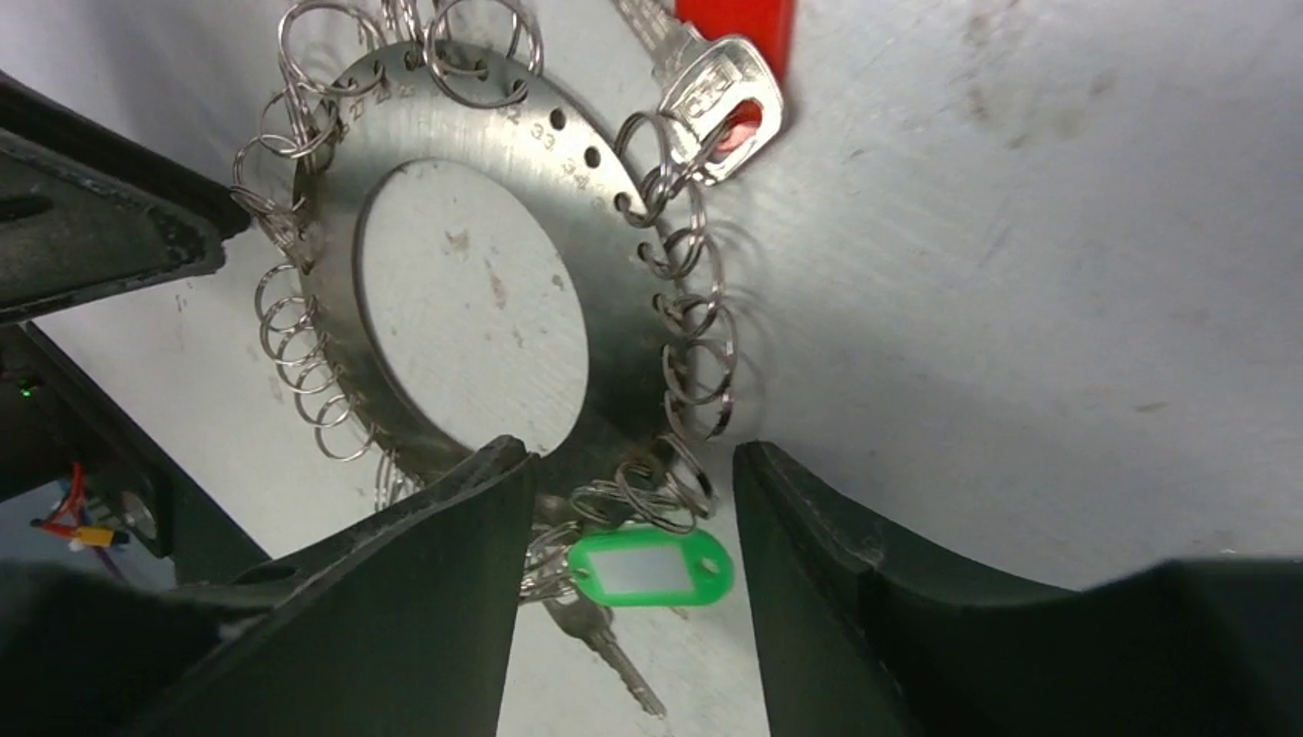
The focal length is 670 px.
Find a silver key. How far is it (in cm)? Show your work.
Location: (712, 76)
Endpoints: (664, 91), (760, 53)
Size in pixels = sqrt((760 - 664)^2 + (91 - 53)^2) = 103 px
True size ≈ 2.0 cm
Distance from the camera = focal length * true size / size in pixels = 670 * 2.0 / 103 = 13.0 cm
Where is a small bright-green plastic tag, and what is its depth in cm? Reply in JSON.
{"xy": [639, 567], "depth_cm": 18.1}
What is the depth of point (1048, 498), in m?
0.121
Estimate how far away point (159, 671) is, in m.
0.039
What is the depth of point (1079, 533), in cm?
12.0
